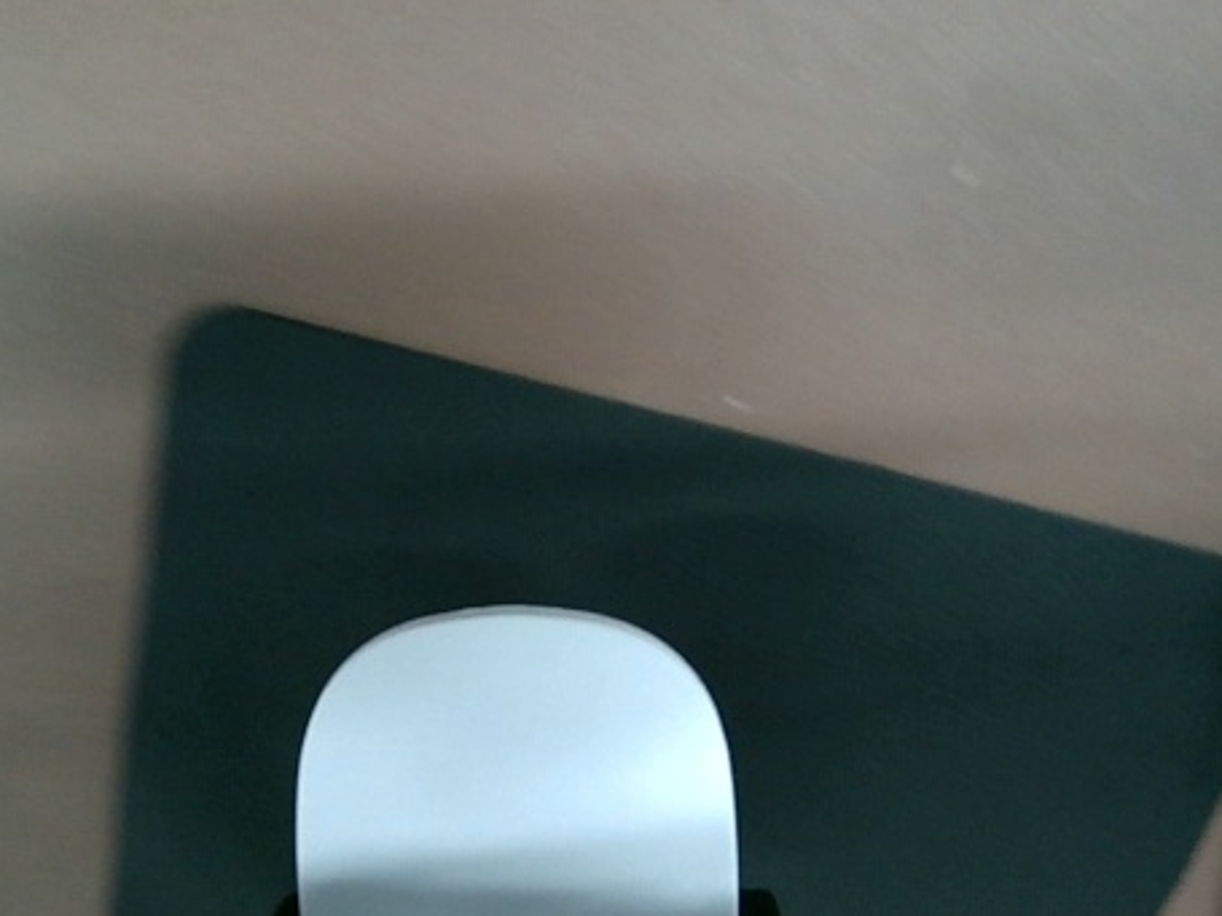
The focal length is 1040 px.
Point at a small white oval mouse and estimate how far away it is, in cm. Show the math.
Position in the image: (519, 817)
Opposite edges: (302, 893), (737, 893)
Span in the image = 737 − 302 = 435 px
True span ≈ 5.8 cm
Depth = focal length × true span / span in the image = 1040 × 5.8 / 435 = 13.9 cm
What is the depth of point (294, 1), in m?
0.153
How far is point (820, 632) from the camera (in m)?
0.188
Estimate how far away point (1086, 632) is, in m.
0.188
